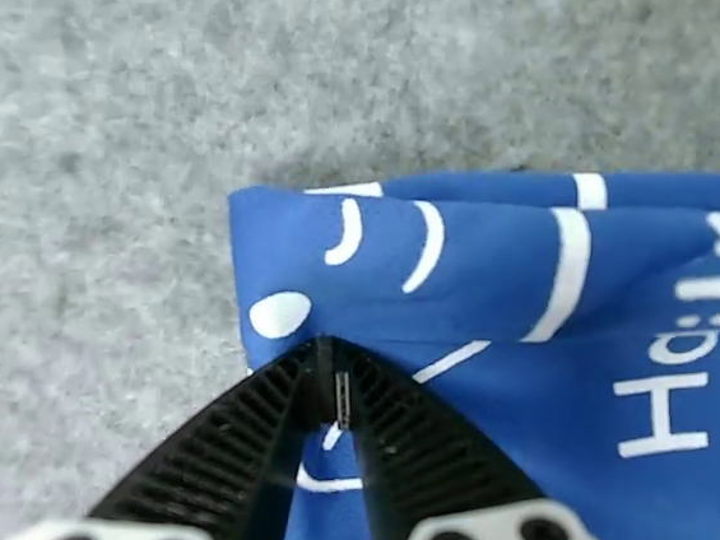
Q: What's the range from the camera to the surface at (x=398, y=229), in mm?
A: Maybe 106 mm.
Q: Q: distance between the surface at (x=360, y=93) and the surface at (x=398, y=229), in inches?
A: I'd say 1.1 in.
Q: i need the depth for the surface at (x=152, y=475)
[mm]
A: Approximately 87 mm.
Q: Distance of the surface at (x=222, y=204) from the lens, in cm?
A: Close to 11.3 cm.
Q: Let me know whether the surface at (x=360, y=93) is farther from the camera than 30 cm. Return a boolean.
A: false
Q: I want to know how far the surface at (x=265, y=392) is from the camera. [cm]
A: About 10.6 cm from the camera.
